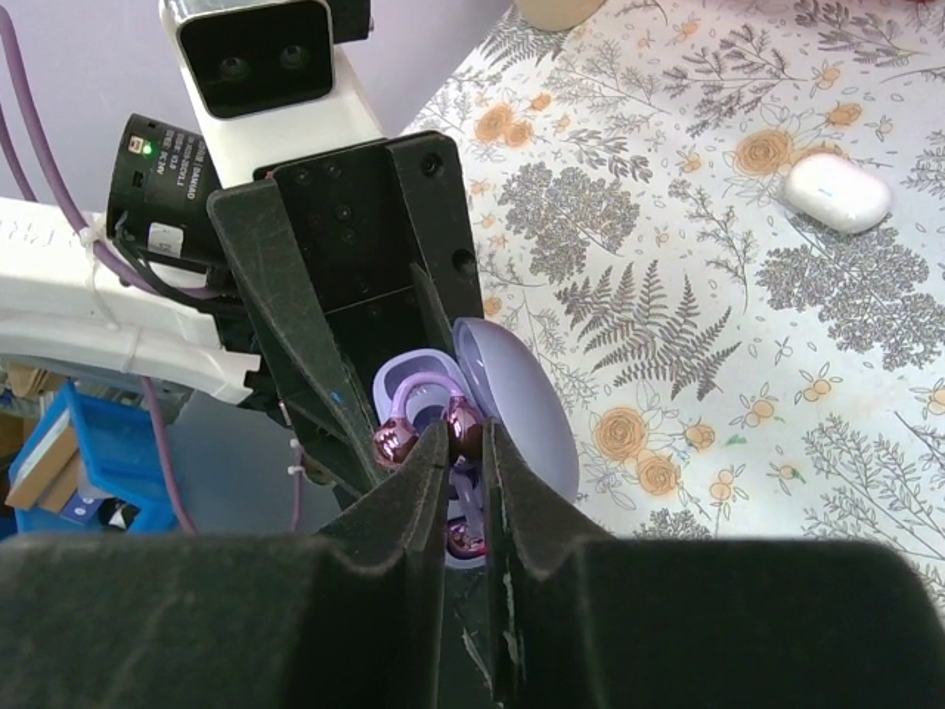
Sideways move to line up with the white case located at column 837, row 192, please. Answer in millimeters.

238 right

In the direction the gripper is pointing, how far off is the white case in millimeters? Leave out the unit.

244

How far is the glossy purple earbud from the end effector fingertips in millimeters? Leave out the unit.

18

